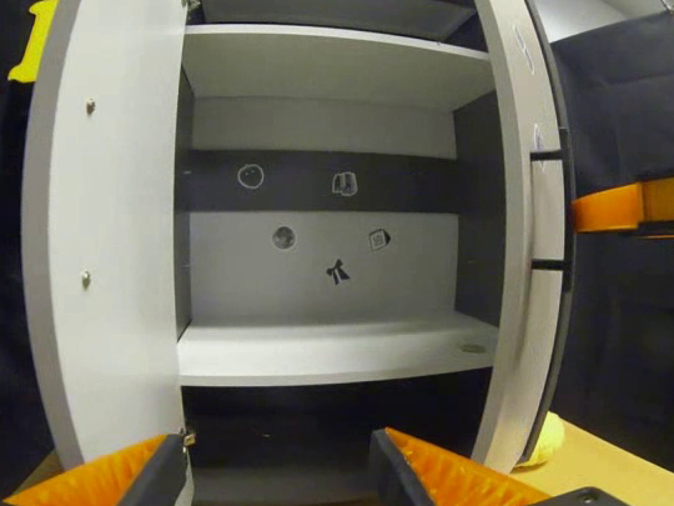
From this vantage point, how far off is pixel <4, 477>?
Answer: 61.9 cm.
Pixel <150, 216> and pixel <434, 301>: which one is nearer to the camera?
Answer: Pixel <150, 216>.
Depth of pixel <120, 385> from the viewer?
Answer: 20.8 cm.
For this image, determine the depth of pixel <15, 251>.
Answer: 67.3 cm.
